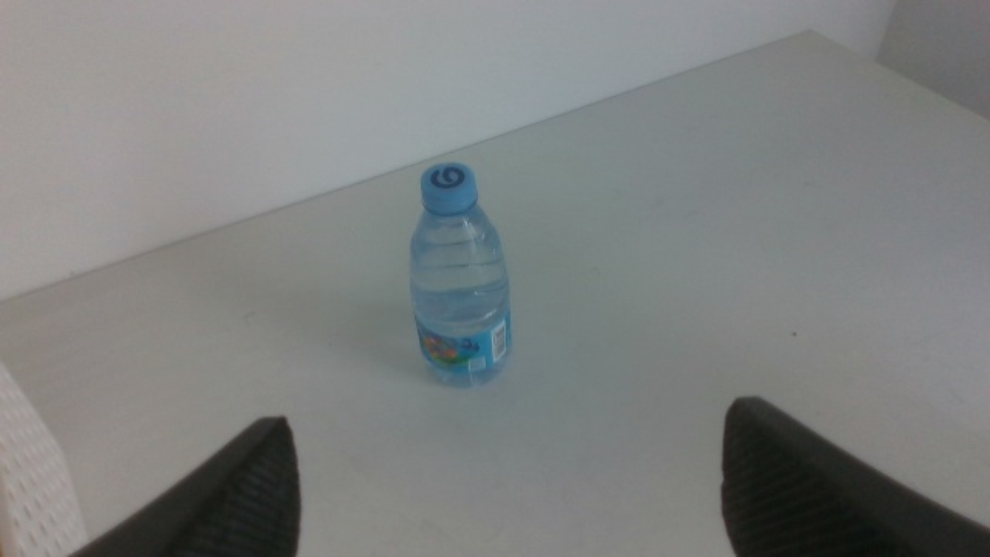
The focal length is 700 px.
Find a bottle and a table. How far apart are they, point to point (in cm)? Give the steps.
Bottle: pixel (461, 279), depth ≈ 41.5 cm
Table: pixel (743, 217), depth ≈ 60.9 cm
Offset across the image ≈ 23.9 cm
Depth offset = 60.9 - 41.5 = 19.4 cm
Total distance = sqrt(offset across the image^2 + depth offset^2) = sqrt(23.9^2 + 19.4^2) = 30.8 cm
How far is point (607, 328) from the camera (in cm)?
52.6
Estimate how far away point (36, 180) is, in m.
0.52
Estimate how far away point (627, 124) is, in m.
0.72
